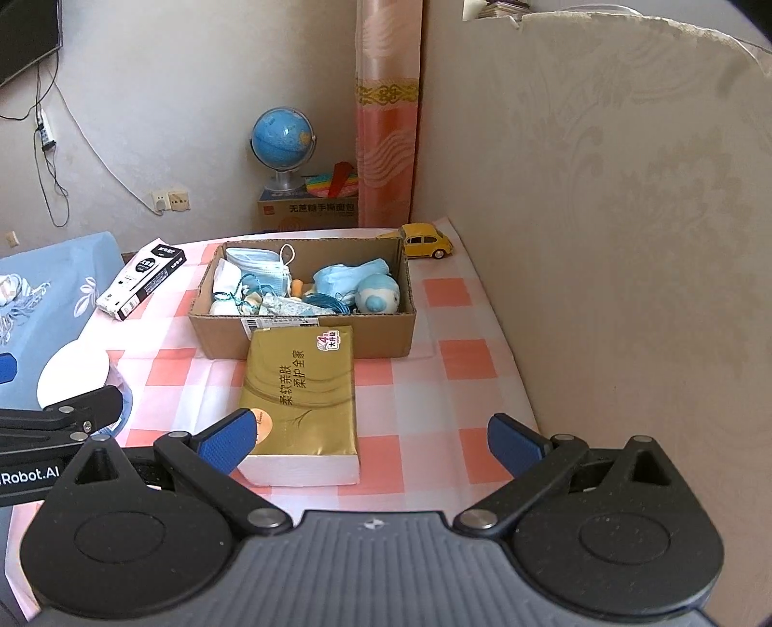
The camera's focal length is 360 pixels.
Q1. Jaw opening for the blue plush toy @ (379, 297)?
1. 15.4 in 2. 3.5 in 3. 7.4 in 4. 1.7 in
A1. 4. 1.7 in

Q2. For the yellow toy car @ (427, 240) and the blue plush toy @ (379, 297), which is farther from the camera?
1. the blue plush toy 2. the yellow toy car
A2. 2. the yellow toy car

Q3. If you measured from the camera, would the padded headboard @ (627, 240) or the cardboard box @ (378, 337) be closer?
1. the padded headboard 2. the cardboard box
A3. 1. the padded headboard

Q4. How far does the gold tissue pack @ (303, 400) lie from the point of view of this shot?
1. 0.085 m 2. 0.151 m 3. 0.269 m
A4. 3. 0.269 m

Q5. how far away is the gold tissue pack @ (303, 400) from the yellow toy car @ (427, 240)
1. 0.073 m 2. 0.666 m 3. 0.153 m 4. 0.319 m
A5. 4. 0.319 m

